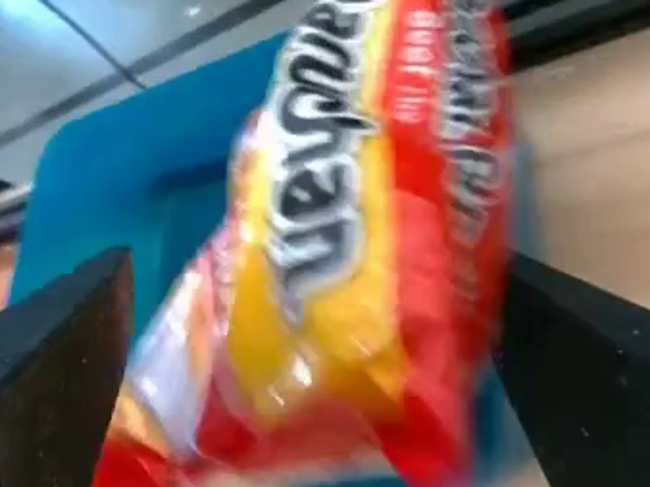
Which way and how far, horizontally and vertically, to line the fingers up with the red noodle packet at (358, 228) in mm? Answer in a sentence.
Answer:
The end effector points straight at the red noodle packet at (358, 228) after shifting 4 millimetres to the right and 17 millimetres up.
